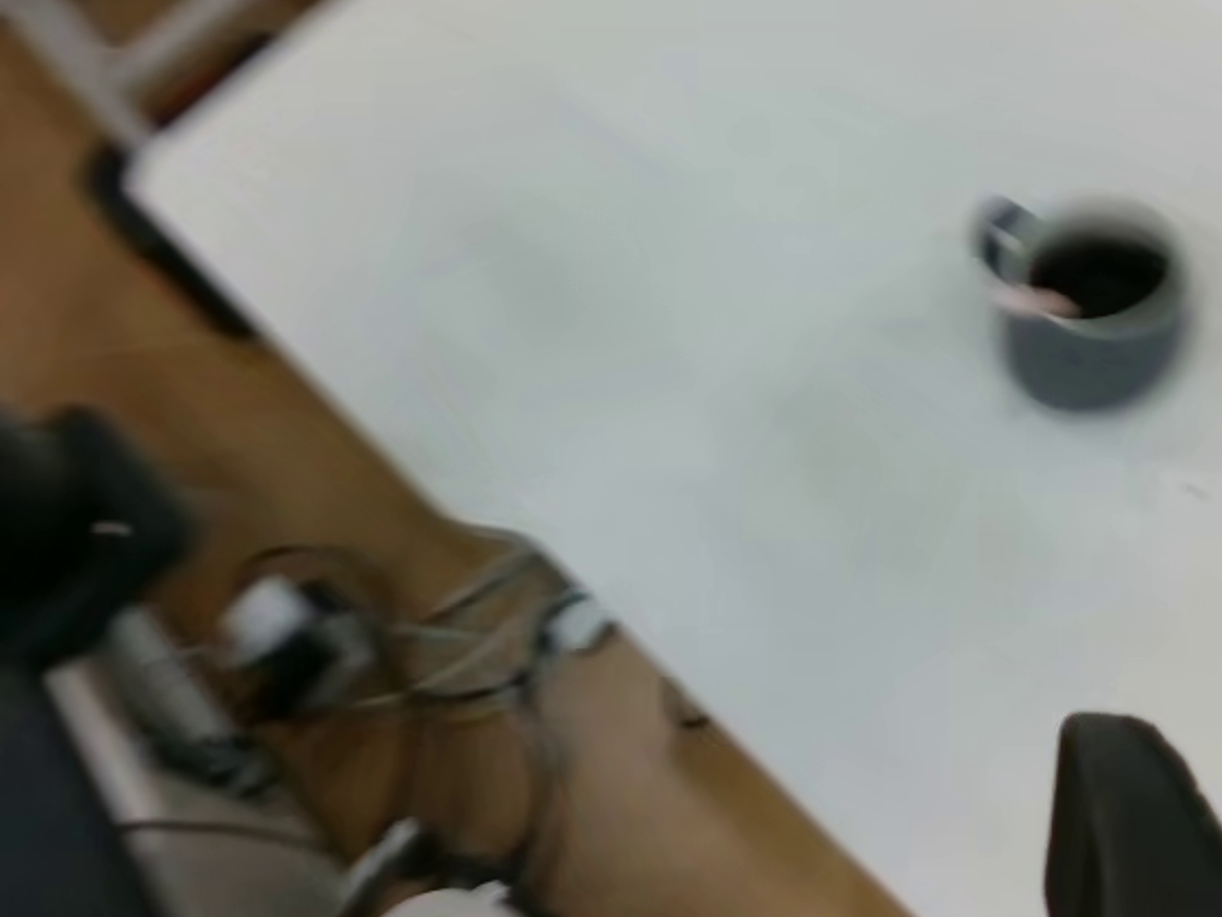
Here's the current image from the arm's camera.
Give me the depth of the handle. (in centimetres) 65.2 cm
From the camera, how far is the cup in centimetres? 61.0 cm
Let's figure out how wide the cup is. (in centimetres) 7.7 cm
